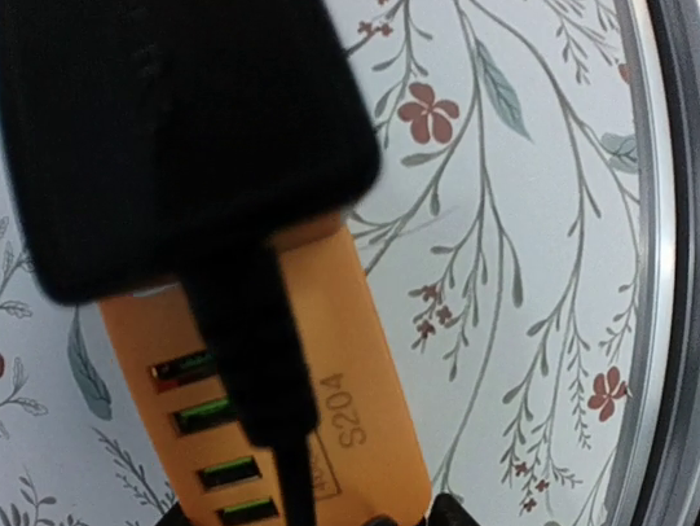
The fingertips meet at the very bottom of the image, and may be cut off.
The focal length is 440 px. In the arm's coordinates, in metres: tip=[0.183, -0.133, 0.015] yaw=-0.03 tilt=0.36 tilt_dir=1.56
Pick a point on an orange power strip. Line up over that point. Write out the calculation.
Orange power strip: pixel (366, 459)
Going straight down, the gripper lands at: (317, 518)
Error right in the image: about 0.008 m
Error up in the image: about 0.022 m
Image right, in the arm's axes = (cos(yaw), sin(yaw)) = (cos(-0.03), sin(-0.03)) = (1.000, -0.030)
Image up, in the arm's axes = (-sin(yaw), cos(yaw)) = (0.030, 1.000)
Move = error right * image right + error up * image up = 0.008 * (1.000, -0.030) + 0.022 * (0.030, 1.000) = (0.009, 0.022) m
Goal = tip + move = (0.183, -0.133) + (0.009, 0.022) = (0.192, -0.111) m
Length of the move = sqrt(0.009^2 + 0.022^2) = 0.024 m
Lined up to begin with (within 0.02 m)? 0.024 >= 0.02, so no
